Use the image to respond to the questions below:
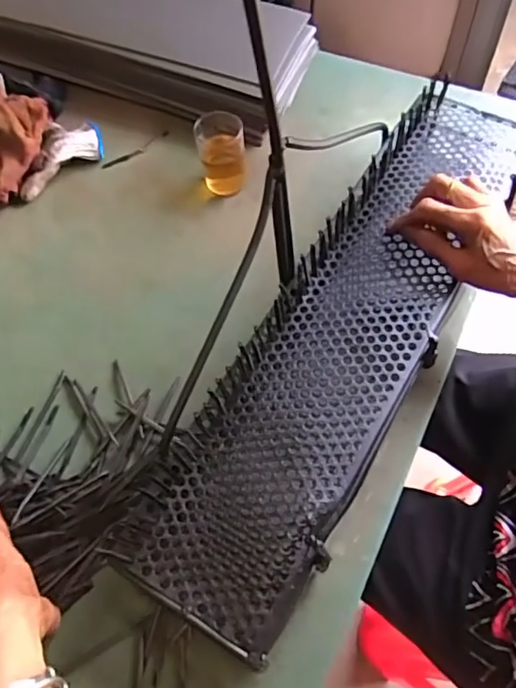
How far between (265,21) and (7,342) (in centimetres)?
56.0

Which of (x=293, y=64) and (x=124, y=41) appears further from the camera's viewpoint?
(x=124, y=41)

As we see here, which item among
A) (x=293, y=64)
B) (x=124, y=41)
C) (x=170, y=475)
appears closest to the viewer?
(x=170, y=475)

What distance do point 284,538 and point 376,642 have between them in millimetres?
643

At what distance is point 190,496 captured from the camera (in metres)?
0.441

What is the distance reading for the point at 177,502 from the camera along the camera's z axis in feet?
1.437

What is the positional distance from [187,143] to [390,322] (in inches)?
17.11

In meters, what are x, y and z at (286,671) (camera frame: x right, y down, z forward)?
(0.025, 0.275, 0.435)

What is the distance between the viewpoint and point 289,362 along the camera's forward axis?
481 mm

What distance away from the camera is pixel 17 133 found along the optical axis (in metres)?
0.685

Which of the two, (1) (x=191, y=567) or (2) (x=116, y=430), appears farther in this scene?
(2) (x=116, y=430)

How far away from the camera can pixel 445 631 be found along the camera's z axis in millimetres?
476

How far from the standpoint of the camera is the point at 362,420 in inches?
17.92

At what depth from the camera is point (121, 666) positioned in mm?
446

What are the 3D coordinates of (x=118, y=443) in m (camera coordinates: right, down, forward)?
(-0.140, 0.100, 0.530)

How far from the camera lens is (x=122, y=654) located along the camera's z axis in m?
0.449

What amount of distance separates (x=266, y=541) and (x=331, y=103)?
0.630 metres

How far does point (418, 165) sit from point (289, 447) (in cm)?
34.7

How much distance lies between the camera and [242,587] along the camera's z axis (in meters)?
0.400

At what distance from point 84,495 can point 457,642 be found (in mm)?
371

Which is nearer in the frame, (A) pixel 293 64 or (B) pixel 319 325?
(B) pixel 319 325

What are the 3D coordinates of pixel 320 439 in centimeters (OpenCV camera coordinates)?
(5.4, 8.2, 45.2)

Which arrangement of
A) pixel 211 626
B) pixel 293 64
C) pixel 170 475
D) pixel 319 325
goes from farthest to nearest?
pixel 293 64, pixel 319 325, pixel 170 475, pixel 211 626
